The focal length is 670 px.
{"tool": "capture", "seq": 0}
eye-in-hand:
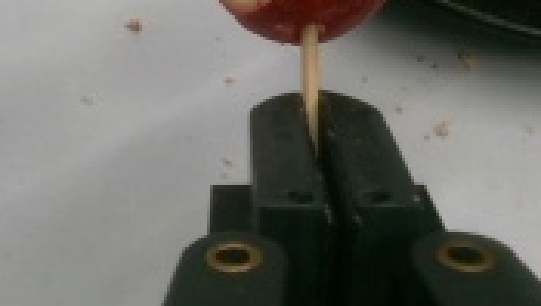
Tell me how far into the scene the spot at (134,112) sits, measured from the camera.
approx. 170 millimeters
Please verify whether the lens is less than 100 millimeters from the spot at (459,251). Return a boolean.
true
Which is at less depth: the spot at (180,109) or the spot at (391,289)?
the spot at (391,289)
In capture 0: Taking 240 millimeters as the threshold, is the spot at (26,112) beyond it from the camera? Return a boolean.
false
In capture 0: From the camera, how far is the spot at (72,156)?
approx. 160 millimeters
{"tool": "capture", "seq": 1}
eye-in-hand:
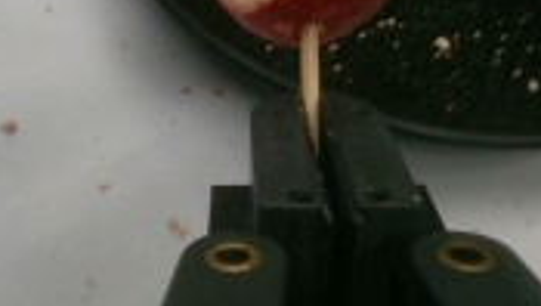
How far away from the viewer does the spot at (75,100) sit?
approx. 186 millimeters
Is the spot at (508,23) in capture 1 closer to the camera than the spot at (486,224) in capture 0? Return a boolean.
false
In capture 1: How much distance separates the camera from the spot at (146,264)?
approx. 161 millimeters
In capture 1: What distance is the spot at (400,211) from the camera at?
approx. 78 millimeters
